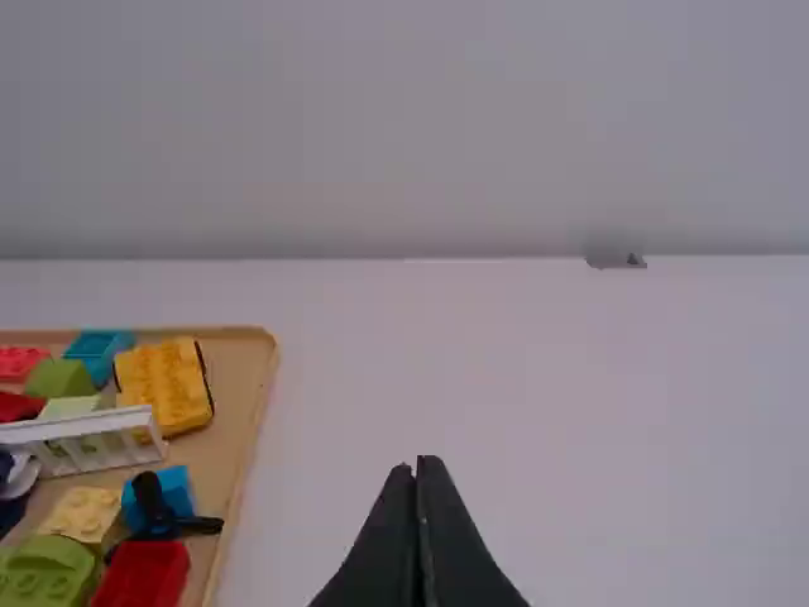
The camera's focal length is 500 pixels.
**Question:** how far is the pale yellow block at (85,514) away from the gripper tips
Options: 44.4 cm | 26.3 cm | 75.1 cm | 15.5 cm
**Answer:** 26.3 cm

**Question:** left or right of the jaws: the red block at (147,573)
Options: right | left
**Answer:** left

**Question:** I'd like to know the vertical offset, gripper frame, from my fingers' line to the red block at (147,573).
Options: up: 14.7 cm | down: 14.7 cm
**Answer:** down: 14.7 cm

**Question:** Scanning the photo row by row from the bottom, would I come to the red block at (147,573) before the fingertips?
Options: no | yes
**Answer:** yes

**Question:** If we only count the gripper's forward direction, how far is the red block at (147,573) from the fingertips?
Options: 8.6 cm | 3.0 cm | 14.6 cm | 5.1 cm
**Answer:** 8.6 cm

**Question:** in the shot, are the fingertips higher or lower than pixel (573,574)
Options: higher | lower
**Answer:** higher

